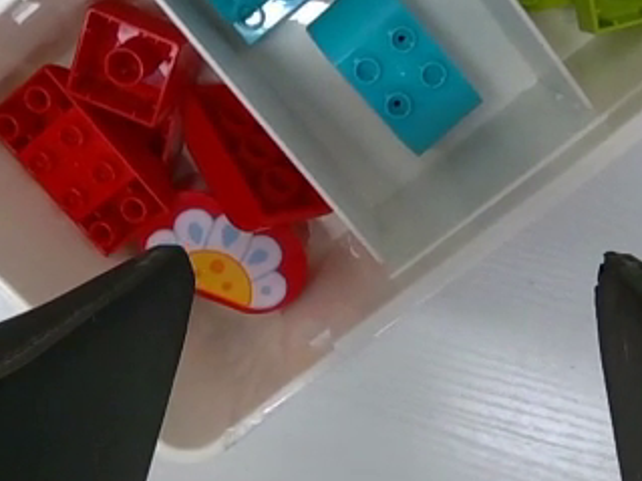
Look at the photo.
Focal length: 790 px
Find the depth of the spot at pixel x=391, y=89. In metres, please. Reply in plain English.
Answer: From the viewpoint of this photo, the spot at pixel x=391, y=89 is 0.273 m away.
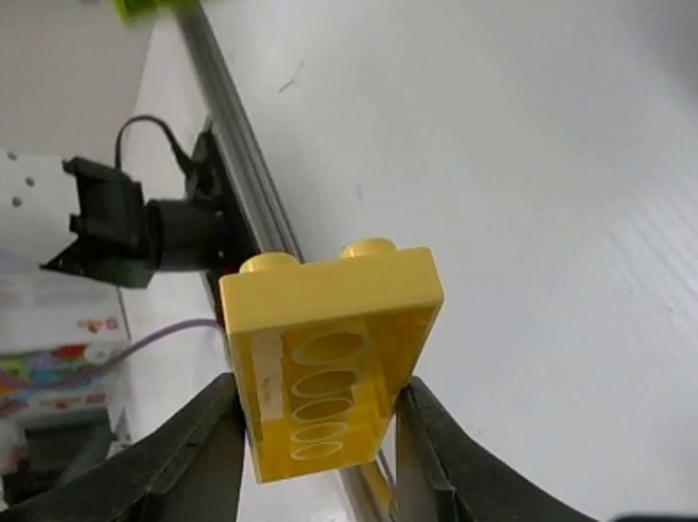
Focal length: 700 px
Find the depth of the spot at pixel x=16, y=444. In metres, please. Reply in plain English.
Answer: From the viewpoint of this photo, the spot at pixel x=16, y=444 is 2.497 m away.
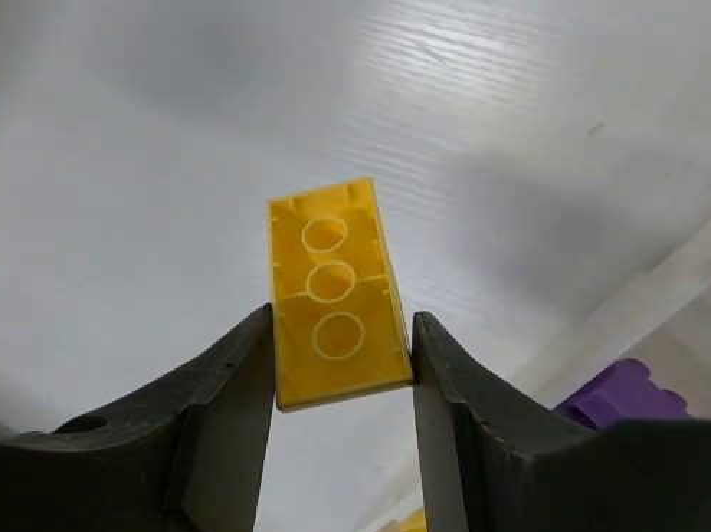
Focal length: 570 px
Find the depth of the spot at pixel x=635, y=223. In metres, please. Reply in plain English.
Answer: From the viewpoint of this photo, the spot at pixel x=635, y=223 is 0.222 m away.
